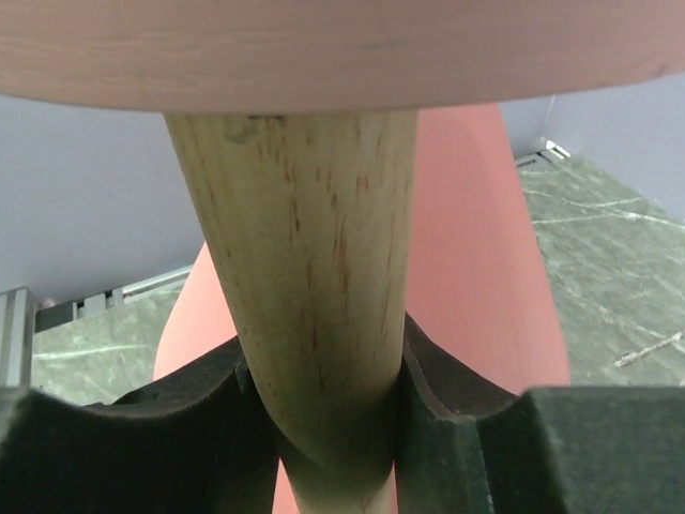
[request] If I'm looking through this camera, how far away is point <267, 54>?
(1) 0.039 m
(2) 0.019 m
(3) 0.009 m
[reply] 1
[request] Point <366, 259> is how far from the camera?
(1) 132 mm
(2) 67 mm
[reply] 2
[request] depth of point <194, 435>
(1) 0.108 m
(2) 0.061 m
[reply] 2
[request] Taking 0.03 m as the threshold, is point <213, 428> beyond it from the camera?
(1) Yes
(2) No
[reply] 1
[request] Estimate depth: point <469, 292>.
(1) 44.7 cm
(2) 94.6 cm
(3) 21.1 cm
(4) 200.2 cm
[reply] 3
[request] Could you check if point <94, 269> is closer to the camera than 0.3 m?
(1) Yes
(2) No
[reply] 2
